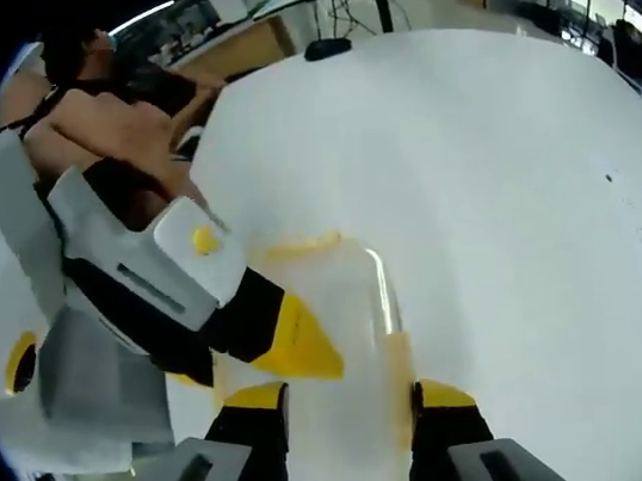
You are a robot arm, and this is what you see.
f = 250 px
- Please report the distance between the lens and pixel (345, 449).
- It's 6.0in away.
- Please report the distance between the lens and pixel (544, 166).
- It's 7.5in away.
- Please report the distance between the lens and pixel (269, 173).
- It's 12.0in away.
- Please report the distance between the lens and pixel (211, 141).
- It's 15.8in away.
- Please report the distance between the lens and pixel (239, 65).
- It's 48.5in away.
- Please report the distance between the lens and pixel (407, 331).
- It's 7.0in away.
